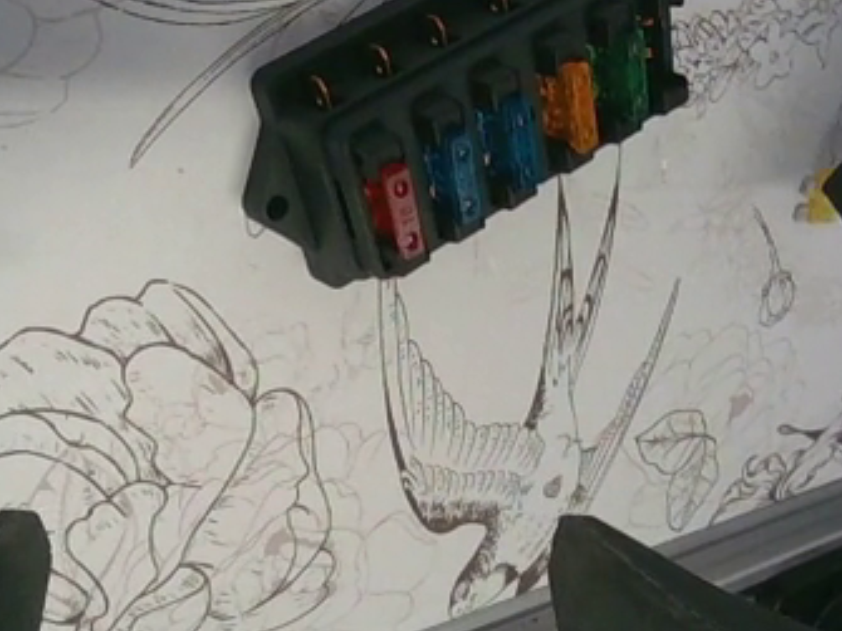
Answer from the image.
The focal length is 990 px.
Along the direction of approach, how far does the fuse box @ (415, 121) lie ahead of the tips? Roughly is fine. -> around 0.09 m
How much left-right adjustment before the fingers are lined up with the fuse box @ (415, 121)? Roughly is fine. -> right by 0.03 m
